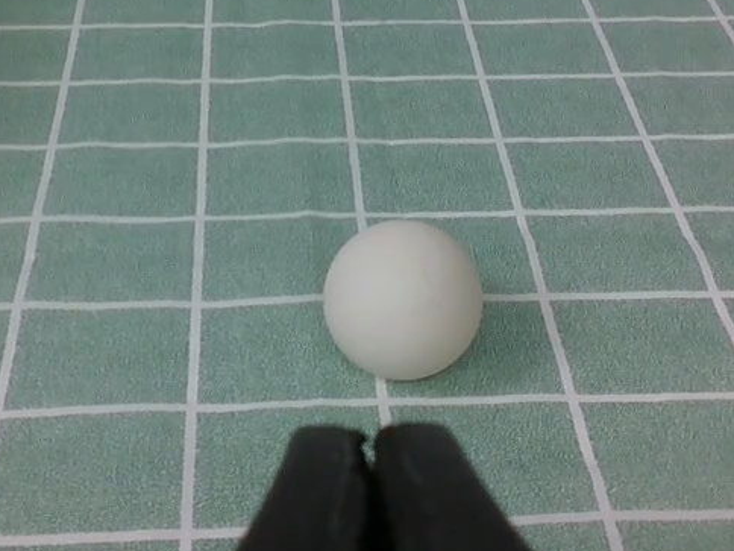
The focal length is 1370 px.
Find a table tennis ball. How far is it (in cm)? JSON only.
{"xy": [402, 281], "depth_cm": 34.0}
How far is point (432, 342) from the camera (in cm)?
34.5
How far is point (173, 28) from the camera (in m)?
0.510
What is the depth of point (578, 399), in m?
0.352
